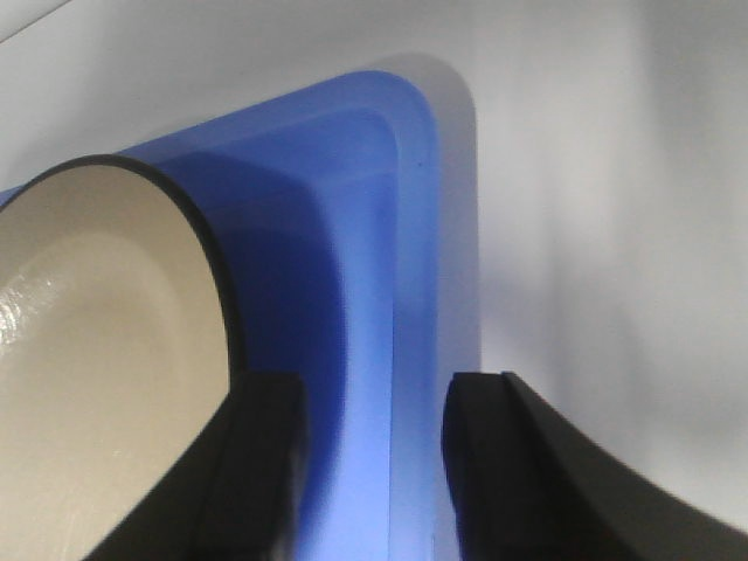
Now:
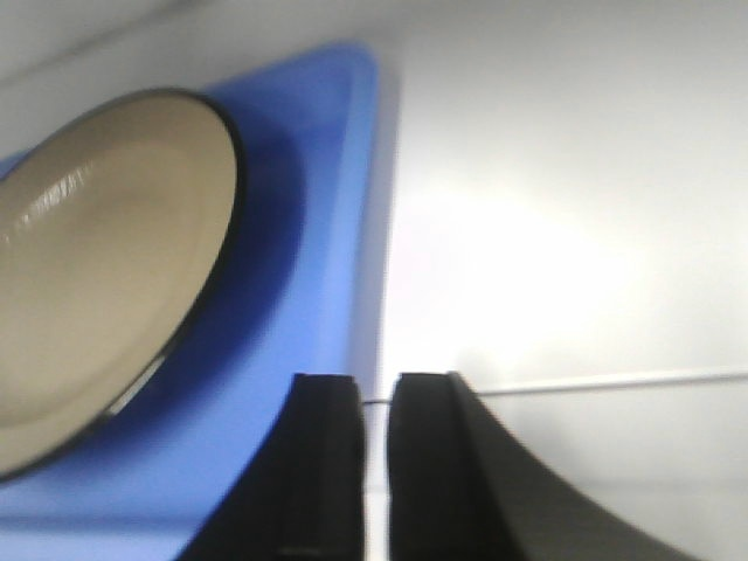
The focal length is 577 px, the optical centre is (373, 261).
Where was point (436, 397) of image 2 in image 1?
on the gripper
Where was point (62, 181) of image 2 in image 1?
[24, 273]
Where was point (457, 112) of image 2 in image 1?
[574, 168]
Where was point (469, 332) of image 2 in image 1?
out of view
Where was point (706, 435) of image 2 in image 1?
out of view
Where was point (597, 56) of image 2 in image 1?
out of view
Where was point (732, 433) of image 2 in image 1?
out of view
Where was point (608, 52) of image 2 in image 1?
out of view
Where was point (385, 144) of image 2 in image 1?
[456, 223]
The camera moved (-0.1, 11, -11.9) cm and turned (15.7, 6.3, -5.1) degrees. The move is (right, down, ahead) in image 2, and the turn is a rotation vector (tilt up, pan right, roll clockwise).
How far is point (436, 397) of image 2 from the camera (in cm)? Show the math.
Same point in image 1: it moves with the camera, so can't triangulate
Depth by eye ≈ 9.7 cm
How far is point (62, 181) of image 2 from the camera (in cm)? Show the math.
Same point in image 1: (24, 273)
Lens distortion: small
With the camera's turn undone = (24, 273) rotated by (-15.7, -6.3, 5.1) degrees = (-93, 405)
Parallax in y = 405 - 181 = 224 px
Pixels from centre = 405 - 261 = 144 px
Depth = (focal length × move down - pixels from centre × move ahead) / parallax = (577 × 11 - 144 × (-11.9)) / 224 = (6347 - (-1713.6)) / 224 = 8060.6 / 224 = 36.0 cm
